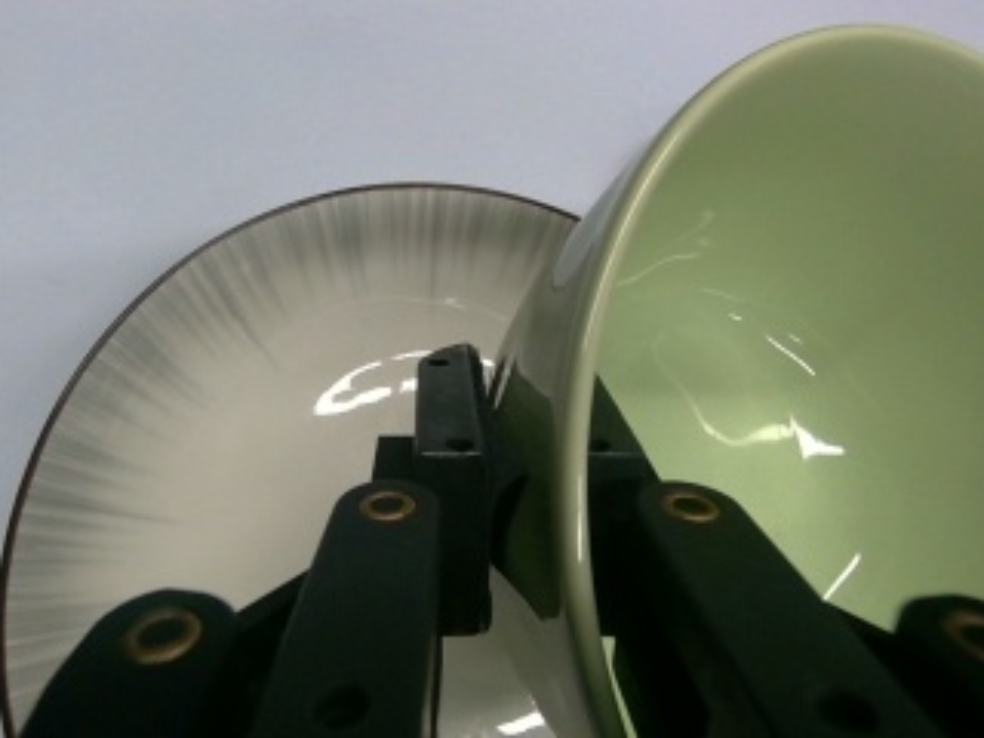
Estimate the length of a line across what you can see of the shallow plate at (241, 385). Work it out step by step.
Real size ≈ 14.2 cm
Opposite edges: (1, 685), (436, 187)
Size in pixels = √((436 - 1)² + (685 - 187)²) = 661 px
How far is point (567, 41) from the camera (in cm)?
23.3
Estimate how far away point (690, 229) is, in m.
0.155
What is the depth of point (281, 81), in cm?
20.8
